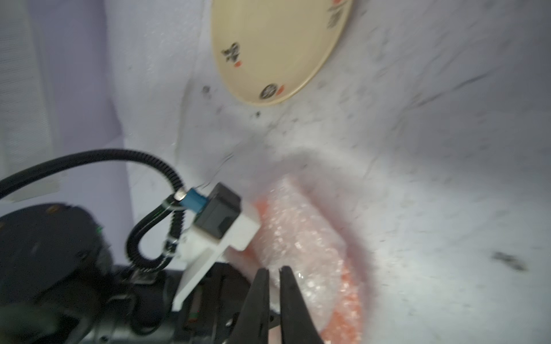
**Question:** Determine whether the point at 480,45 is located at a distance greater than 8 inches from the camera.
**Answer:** no

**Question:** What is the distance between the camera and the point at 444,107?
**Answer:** 11.3 centimetres

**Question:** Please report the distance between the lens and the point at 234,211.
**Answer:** 15.1 centimetres

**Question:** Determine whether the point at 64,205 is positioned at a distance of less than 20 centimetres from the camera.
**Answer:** yes

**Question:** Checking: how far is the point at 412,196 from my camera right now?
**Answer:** 12.9 centimetres

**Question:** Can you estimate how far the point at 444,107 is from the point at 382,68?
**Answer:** 4.3 centimetres

